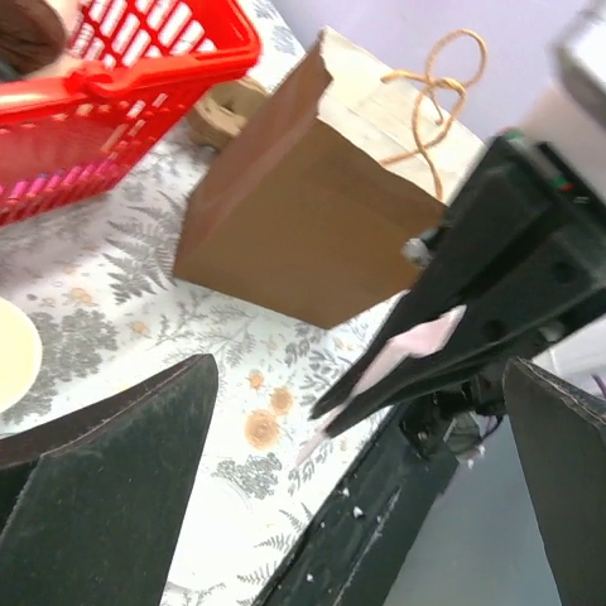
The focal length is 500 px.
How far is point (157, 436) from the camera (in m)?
0.108
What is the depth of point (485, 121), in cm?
78.1
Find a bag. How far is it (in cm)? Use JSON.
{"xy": [301, 221], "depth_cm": 43.6}
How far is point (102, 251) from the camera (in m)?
0.481
